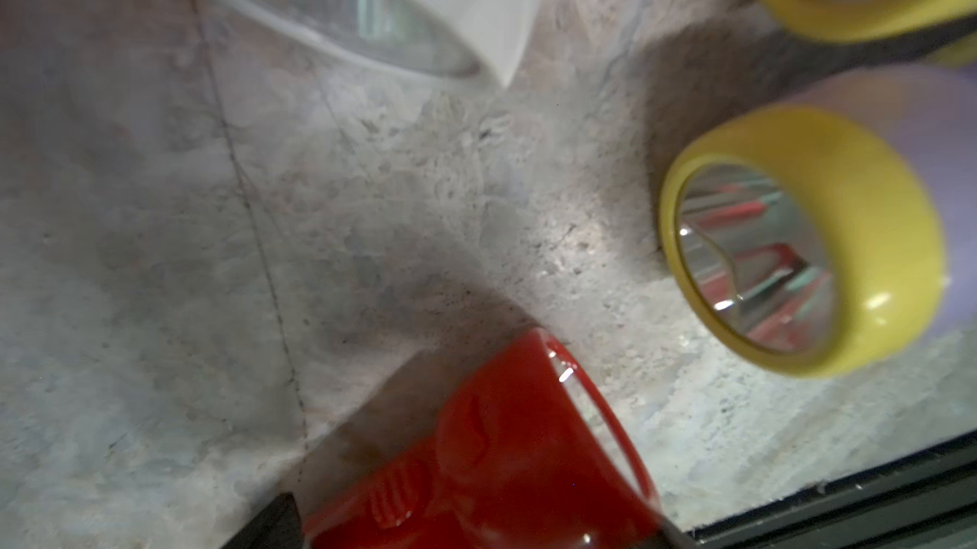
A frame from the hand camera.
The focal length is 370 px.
Operator: For someone behind the camera facing the same way, is the lilac flashlight at pixel (848, 246) on their left-hand side?
Robot: no
Operator: If this photo were printed on thin paper, held up to a light and viewed from the back, on which side would the lilac flashlight at pixel (848, 246) be: left or right?
Robot: left
